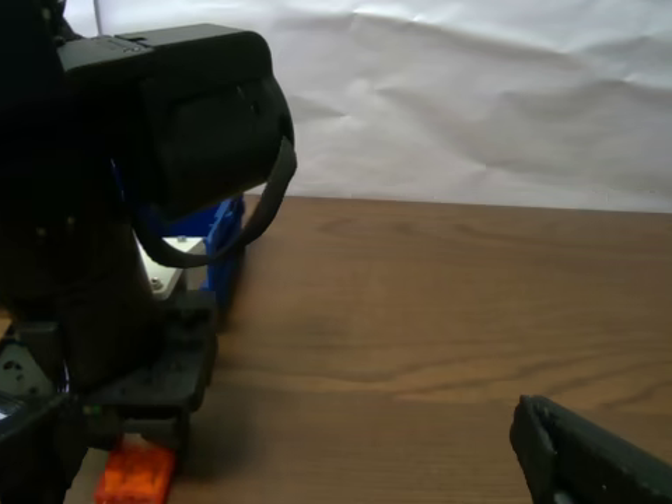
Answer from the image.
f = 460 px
need distance the orange mint box located at [133, 473] to the spot at pixel [669, 403]
[m]
The actual distance between the orange mint box located at [133, 473] and the spot at pixel [669, 403] is close to 0.356m.

What's the z-distance of the orange mint box located at [133, 473] from the camera? [m]
From where the picture was taken, the orange mint box located at [133, 473] is about 0.238m away.

Find the depth of the blue tray located at [214, 230]. [m]
The estimated depth of the blue tray located at [214, 230] from the camera is 0.354m.

